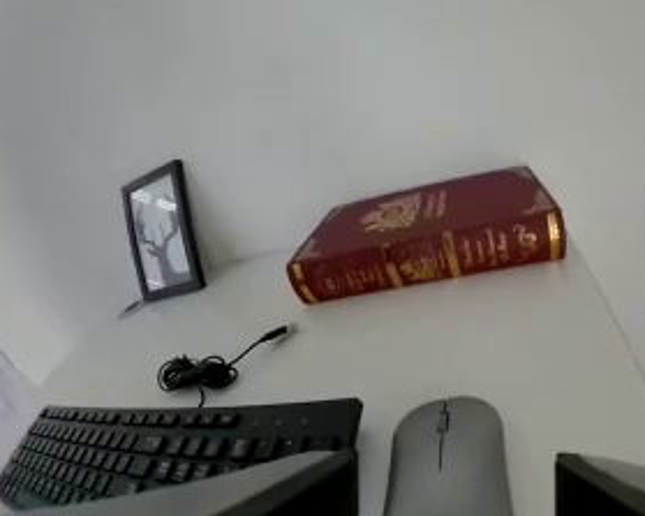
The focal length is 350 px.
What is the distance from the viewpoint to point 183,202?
581mm

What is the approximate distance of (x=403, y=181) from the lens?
462mm

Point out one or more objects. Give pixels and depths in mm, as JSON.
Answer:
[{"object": "flat grey oval mouse", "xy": [445, 514], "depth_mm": 117}, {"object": "long black keyboard", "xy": [169, 447], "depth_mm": 238}]

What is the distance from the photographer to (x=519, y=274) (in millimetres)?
274

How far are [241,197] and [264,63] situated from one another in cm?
19.8

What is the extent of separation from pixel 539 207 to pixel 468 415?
20.7 centimetres

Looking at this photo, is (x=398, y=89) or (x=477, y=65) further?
(x=398, y=89)

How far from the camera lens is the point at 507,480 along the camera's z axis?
0.12 m

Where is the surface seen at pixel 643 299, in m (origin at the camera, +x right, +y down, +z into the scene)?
(0.489, 0.059, 0.383)

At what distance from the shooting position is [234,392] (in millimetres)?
300

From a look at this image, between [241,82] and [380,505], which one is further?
[241,82]

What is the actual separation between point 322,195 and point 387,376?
13.02 inches

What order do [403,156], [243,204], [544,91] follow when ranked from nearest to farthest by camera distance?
[544,91] → [403,156] → [243,204]

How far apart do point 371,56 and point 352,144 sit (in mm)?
114

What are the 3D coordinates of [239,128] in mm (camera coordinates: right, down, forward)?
(-124, -182, 516)

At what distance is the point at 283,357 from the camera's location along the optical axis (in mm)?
316

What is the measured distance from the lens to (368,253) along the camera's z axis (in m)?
0.33

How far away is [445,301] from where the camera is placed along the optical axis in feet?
0.94
